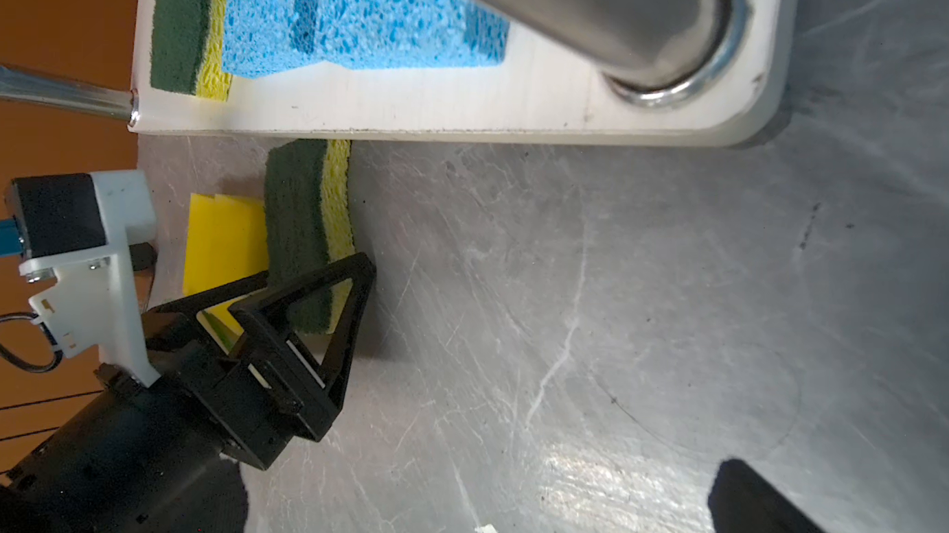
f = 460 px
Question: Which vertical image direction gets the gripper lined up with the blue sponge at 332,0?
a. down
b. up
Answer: b.

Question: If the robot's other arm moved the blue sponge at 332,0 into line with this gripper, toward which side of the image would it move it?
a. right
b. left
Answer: a.

